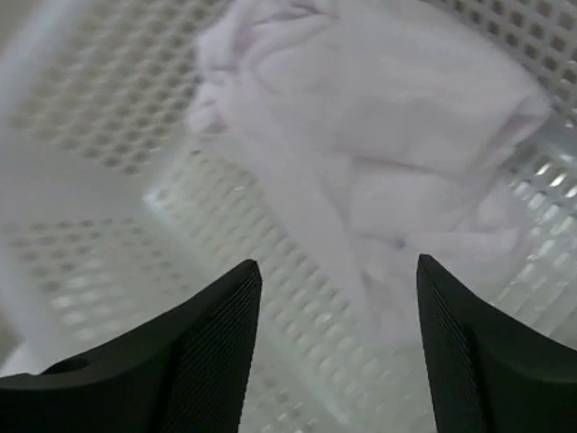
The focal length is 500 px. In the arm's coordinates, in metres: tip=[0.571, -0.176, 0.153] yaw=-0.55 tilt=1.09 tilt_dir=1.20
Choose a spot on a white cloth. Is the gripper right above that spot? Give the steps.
White cloth: at (372, 113)
Going straight down, the gripper lands at: (422, 282)
Offset right in the image ≈ -0.005 m
Offset up in the image ≈ 0.070 m
Image right, in the arm's axes = (cos(yaw), sin(yaw)) = (cos(-0.55), sin(-0.55)) = (0.853, -0.523)
Image up, in the arm's axes = (-sin(yaw), cos(yaw)) = (0.523, 0.853)
Move = offset right × image right + offset up × image up = -0.005 × (0.853, -0.523) + 0.070 × (0.523, 0.853) = (0.032, 0.062) m
Goal = tip + move = (0.571, -0.176) + (0.032, 0.062) = (0.603, -0.114) m
Length of the move = √(0.032² + 0.062²) = 0.070 m
Lined up (within 0.02 m)? 0.070 ≥ 0.02, so no
